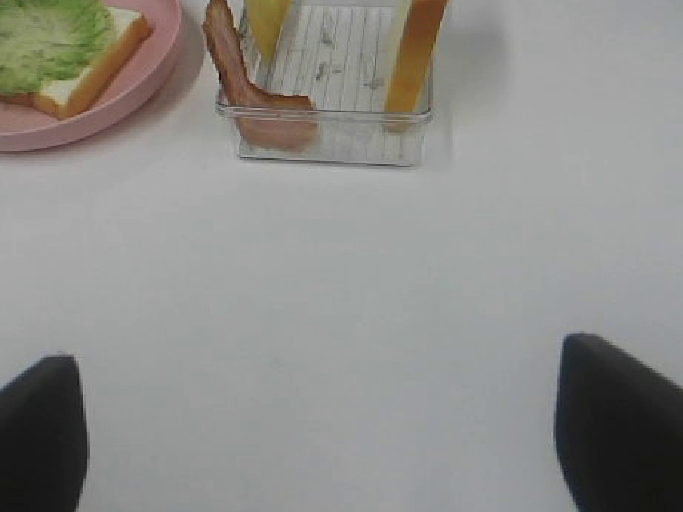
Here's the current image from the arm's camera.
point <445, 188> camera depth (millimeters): 465
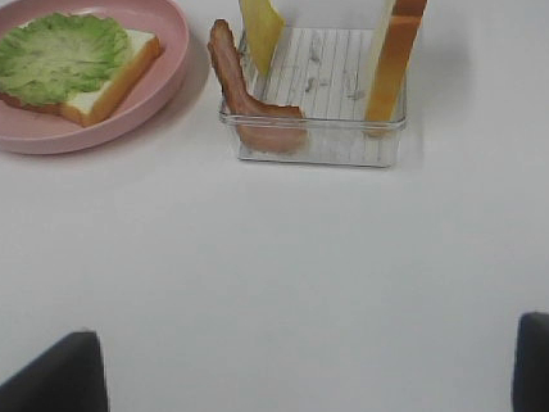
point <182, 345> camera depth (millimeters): 395
